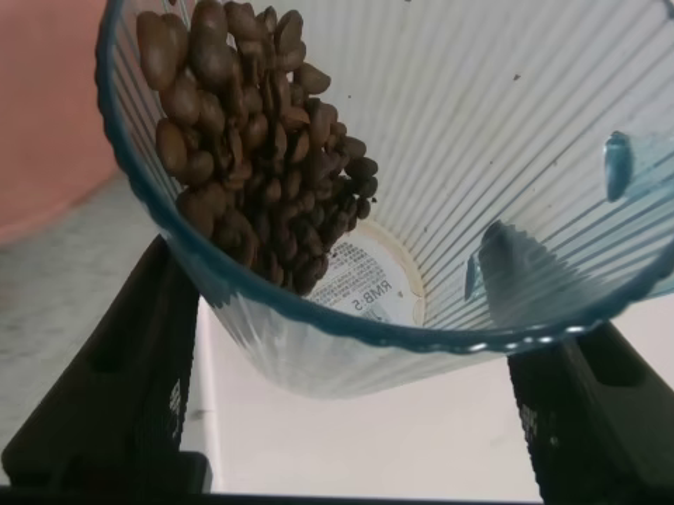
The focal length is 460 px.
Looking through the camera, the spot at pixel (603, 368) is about 8.5 cm away.
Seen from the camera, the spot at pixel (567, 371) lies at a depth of 8.5 cm.
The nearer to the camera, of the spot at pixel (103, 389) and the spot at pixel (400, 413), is the spot at pixel (103, 389).
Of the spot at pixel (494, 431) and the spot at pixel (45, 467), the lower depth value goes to the spot at pixel (45, 467).
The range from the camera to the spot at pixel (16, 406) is 19.3 cm.
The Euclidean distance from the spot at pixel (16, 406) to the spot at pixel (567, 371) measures 22.0 cm.
